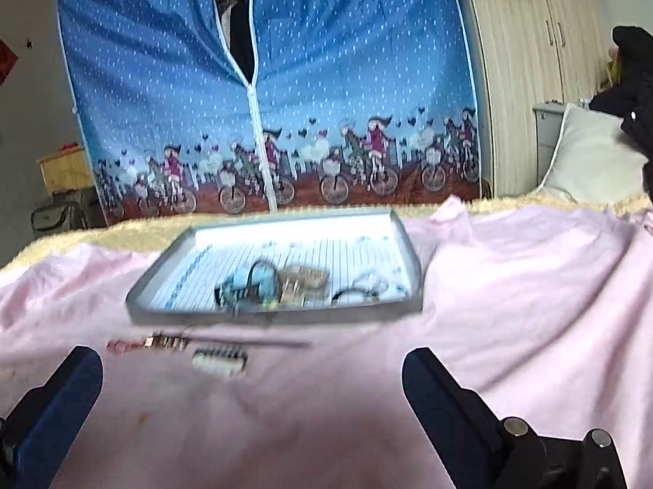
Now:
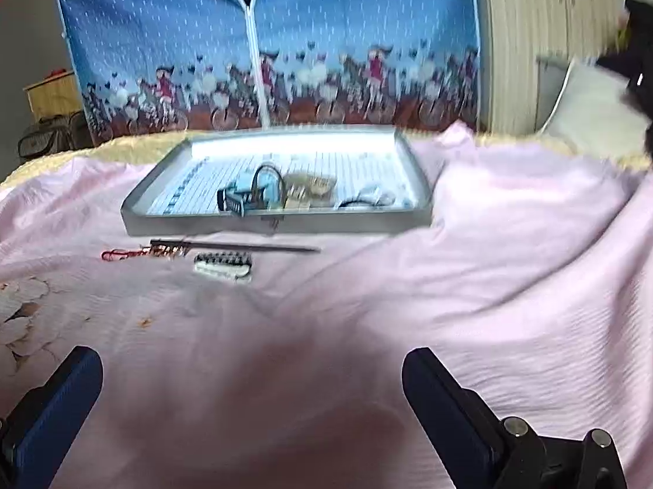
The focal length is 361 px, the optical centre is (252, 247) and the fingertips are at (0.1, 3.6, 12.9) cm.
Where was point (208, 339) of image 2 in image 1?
[199, 437]
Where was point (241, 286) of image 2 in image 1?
[235, 382]
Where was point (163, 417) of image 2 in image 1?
out of view
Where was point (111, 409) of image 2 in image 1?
out of view
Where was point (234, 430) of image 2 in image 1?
out of view
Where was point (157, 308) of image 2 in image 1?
[154, 404]
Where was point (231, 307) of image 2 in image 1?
[221, 406]
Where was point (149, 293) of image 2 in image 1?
[148, 388]
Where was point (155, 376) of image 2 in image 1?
[147, 471]
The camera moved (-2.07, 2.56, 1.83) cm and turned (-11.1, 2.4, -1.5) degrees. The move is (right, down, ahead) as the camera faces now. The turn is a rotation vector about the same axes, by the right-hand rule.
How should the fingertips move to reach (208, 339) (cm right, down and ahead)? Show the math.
Match in image 1: (199, 437)
Lens distortion: too large to triangulate
Estimated depth ~ 21.9 cm
Right of the camera ~ -2.7 cm
Down from the camera ~ 5.8 cm
From the fingertips = (right, down, depth) - fingertips = (-2.7, 5.8, 21.9) - (0.1, 3.6, 12.9) = (-2.8, 2.2, 9.0) cm
Between the fingers? no
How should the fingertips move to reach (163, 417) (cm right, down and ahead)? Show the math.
Match in image 1: out of view, so can't triangulate
Estimated depth ~ 18.0 cm
Right of the camera ~ -5.0 cm
Down from the camera ~ 9.4 cm
From the fingertips = (right, down, depth) - fingertips = (-5.0, 9.4, 18.0) - (0.1, 3.6, 12.9) = (-5.1, 5.8, 5.1) cm
Between the fingers? no
